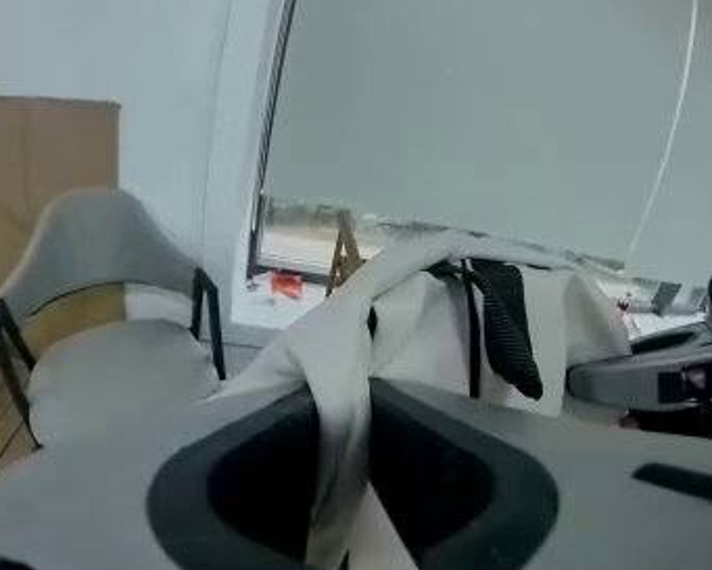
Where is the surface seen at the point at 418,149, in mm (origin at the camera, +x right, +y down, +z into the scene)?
(210, -439, 955)

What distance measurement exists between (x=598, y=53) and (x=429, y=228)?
3.174ft

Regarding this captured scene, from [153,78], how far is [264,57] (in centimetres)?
28.7

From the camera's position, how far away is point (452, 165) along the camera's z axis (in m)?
0.997

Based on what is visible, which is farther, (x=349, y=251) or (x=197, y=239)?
(x=197, y=239)

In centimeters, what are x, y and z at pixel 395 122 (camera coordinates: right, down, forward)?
(13.0, -51.0, 90.2)

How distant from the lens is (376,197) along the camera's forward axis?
102.5 cm

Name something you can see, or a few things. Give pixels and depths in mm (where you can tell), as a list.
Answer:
- bag [477,320]
- chair [97,360]: 636 mm

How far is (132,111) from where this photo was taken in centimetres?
61.4

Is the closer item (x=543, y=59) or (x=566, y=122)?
(x=543, y=59)

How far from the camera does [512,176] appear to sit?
3.422 ft

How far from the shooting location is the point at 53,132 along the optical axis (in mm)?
578

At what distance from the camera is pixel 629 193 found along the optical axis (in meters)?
1.152

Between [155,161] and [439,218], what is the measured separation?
92.3cm

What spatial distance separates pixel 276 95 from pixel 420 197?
0.582 meters

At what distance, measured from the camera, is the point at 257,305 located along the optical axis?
1045 mm

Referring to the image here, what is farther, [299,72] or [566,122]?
[566,122]

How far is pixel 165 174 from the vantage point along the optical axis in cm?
71.2
